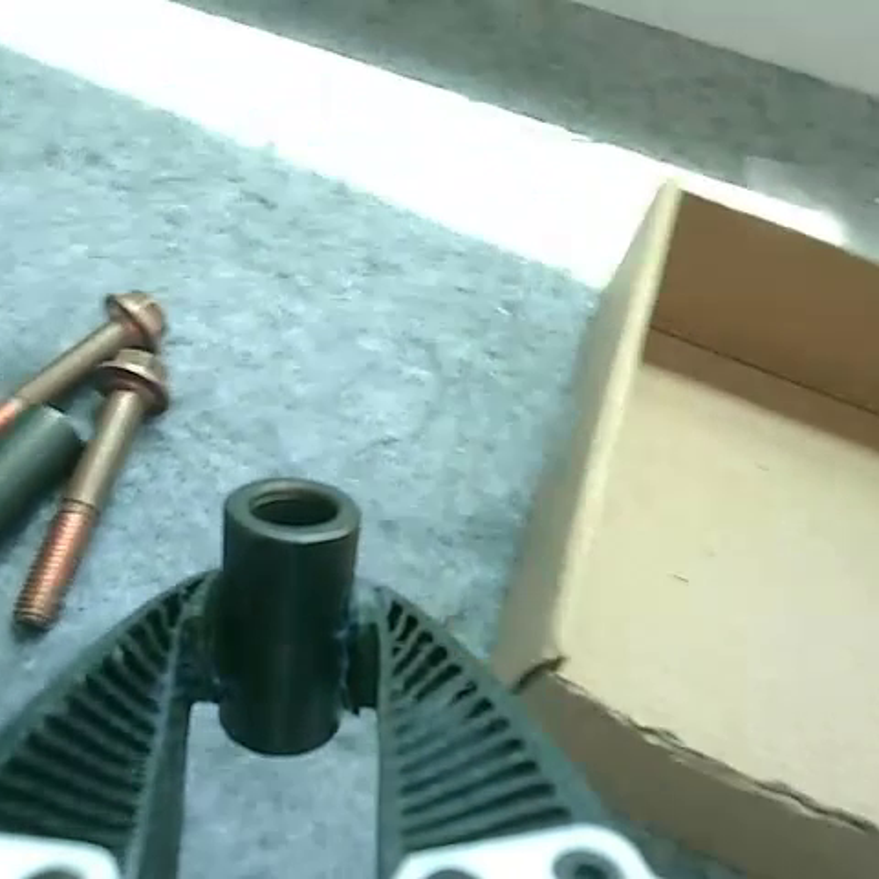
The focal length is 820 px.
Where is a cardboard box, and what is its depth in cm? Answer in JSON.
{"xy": [583, 478], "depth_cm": 16.6}
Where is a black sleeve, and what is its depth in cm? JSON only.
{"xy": [290, 603], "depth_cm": 10.7}
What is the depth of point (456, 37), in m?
0.356
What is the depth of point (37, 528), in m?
0.198
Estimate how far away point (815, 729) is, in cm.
19.5
